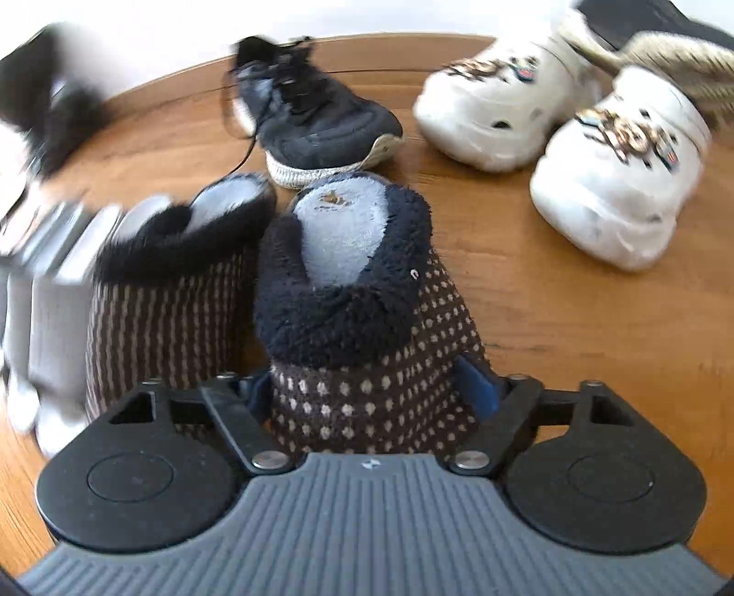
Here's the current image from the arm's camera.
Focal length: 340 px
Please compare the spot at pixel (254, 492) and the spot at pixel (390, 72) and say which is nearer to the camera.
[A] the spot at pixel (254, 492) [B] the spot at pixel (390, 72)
A
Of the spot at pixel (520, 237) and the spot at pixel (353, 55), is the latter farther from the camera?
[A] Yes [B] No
A
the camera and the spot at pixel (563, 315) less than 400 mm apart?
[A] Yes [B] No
A
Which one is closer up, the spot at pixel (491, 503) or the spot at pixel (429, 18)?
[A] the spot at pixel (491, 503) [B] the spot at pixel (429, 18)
A
